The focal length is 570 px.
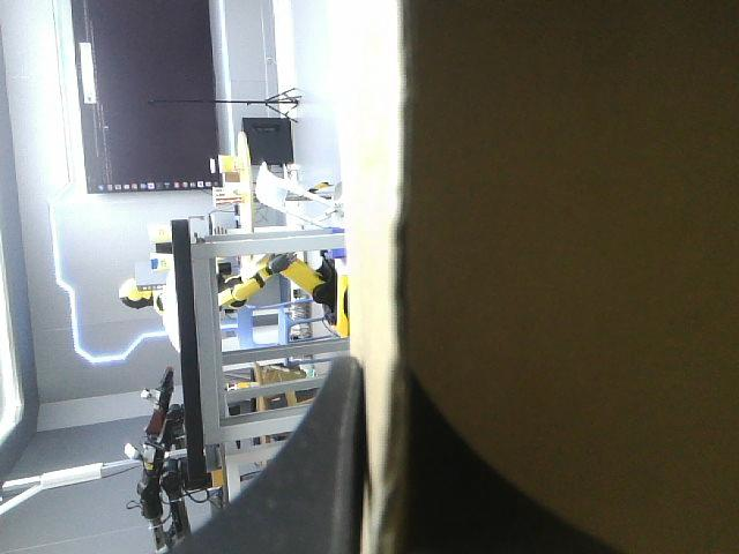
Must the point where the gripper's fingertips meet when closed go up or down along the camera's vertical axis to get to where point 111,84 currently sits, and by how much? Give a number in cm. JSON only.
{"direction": "up", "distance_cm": 146.2}

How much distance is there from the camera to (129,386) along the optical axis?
17.911 ft

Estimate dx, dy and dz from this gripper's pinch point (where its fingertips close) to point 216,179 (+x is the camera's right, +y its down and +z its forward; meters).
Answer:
(-1.372, -0.672, 5.168)

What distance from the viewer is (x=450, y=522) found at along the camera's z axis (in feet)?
0.207

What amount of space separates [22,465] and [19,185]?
237.3 cm

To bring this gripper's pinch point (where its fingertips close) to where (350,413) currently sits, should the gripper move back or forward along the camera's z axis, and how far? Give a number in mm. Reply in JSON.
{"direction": "back", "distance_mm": 28}

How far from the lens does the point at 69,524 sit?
4.108 metres

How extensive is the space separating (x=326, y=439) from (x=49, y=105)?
5.729 m

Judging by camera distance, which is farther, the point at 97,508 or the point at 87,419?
the point at 87,419

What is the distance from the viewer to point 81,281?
5217 mm

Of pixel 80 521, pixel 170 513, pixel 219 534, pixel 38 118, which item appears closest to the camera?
pixel 219 534

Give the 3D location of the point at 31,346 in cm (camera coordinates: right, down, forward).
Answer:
(-299.7, 88.7, 519.6)

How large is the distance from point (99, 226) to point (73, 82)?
4.135 ft

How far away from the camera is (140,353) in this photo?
17.800ft

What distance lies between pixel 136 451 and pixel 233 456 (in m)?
0.397

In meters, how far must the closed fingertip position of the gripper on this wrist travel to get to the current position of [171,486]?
2.220

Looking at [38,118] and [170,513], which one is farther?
[38,118]

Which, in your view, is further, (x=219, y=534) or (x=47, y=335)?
(x=47, y=335)

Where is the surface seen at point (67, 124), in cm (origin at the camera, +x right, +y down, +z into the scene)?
(-258.8, -108.7, 502.4)

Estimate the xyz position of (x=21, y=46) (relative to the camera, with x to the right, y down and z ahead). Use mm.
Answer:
(-2887, -1701, 4853)

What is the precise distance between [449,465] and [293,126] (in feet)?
17.224

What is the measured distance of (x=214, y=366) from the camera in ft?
6.069

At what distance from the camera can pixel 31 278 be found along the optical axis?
513.0cm

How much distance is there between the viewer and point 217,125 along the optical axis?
17.285ft

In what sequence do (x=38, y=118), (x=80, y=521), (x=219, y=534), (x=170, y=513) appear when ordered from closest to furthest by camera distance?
(x=219, y=534), (x=170, y=513), (x=80, y=521), (x=38, y=118)

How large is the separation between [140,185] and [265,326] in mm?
1724

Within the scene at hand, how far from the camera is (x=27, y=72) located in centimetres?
489.3
